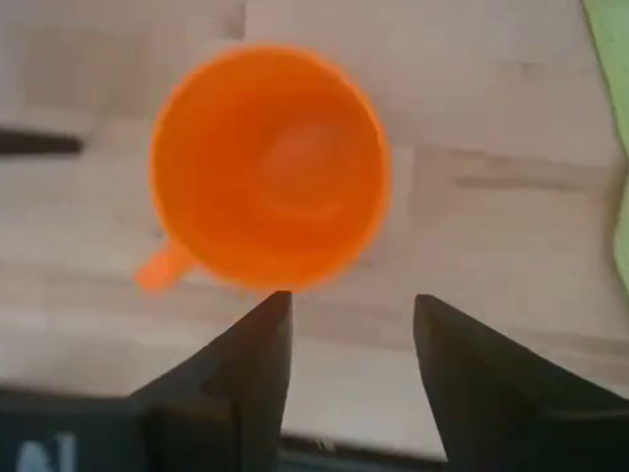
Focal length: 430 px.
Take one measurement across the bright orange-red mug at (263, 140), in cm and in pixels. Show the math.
Real size ≈ 8.4 cm
Edges: (263, 46), (263, 289)
Size in pixels = 289 - 46 = 243 px
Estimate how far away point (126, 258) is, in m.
0.255
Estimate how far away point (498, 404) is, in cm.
6.3
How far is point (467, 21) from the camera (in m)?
0.207
